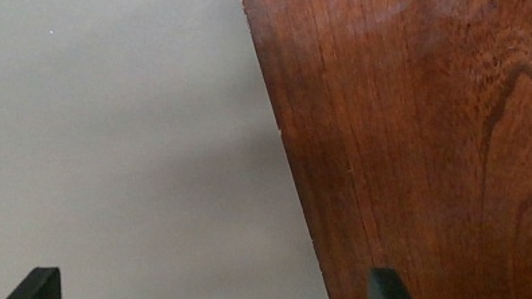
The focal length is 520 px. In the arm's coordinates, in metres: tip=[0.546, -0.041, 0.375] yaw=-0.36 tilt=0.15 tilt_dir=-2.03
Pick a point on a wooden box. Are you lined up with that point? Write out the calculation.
Wooden box: at (485, 117)
Where the gripper would land: (242, 57)
Error right in the picture ~ 0.159 m
Error up in the picture ~ -0.003 m
Picture right, in the arm's axes = (cos(yaw), sin(yaw)) = (cos(-0.36), sin(-0.36)) = (0.936, -0.352)
Picture up, in the arm's axes = (-sin(yaw), cos(yaw)) = (0.352, 0.936)
Move = error right * picture right + error up * picture up = 0.159 * (0.936, -0.352) + (-0.003) * (0.352, 0.936) = (0.148, -0.059) m
Goal = tip + move = (0.546, -0.041) + (0.148, -0.059) = (0.694, -0.100) m
Distance to move = sqrt(0.148**2 + (-0.059)**2) = 0.159 m
Lined up (within 0.02 m)? 0.159 >= 0.02, so no
